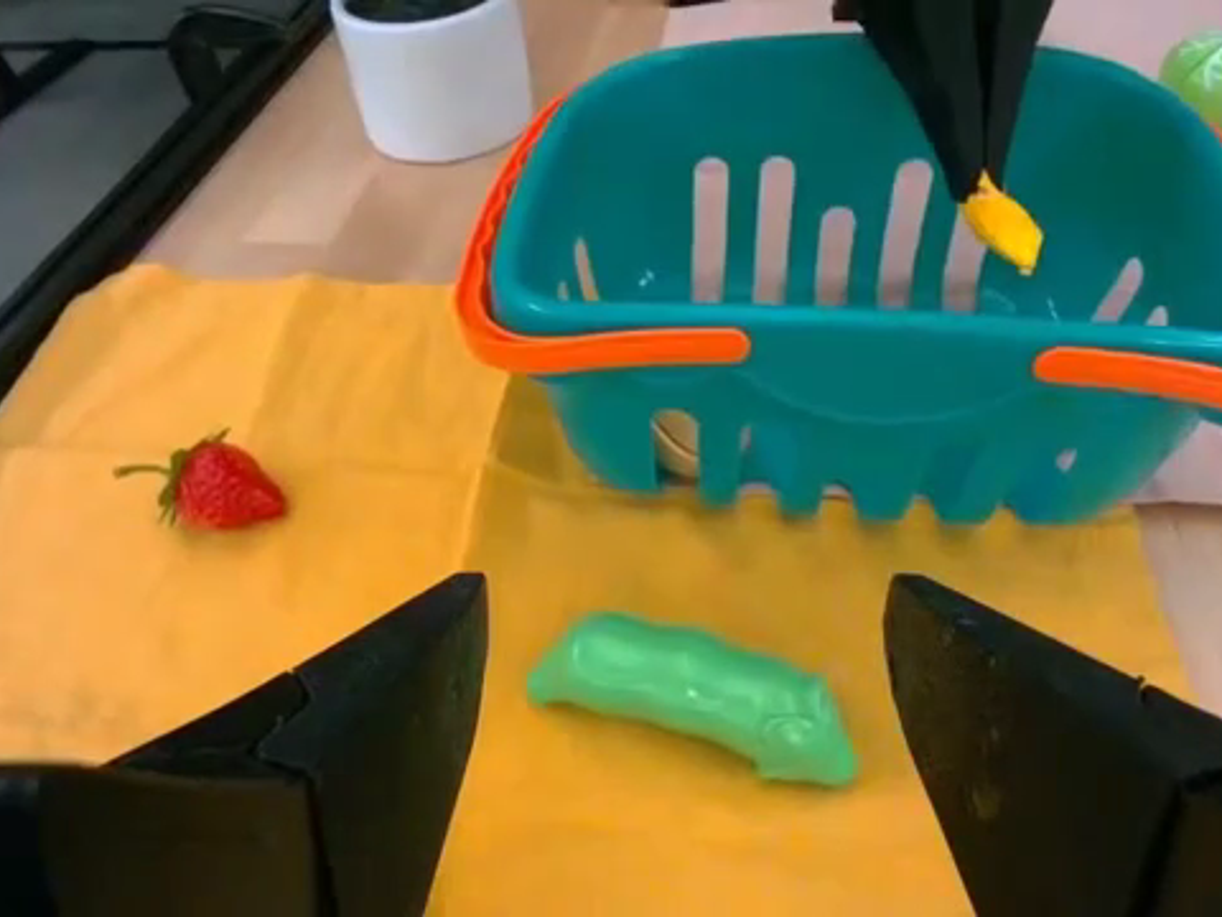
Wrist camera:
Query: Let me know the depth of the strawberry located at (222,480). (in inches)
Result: 10.8 inches.
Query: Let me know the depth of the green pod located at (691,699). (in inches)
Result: 8.5 inches.
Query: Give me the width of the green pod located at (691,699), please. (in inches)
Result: 1.1 inches.
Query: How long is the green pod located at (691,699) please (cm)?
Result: 8.2 centimetres.
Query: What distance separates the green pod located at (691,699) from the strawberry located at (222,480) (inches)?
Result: 6.8 inches.
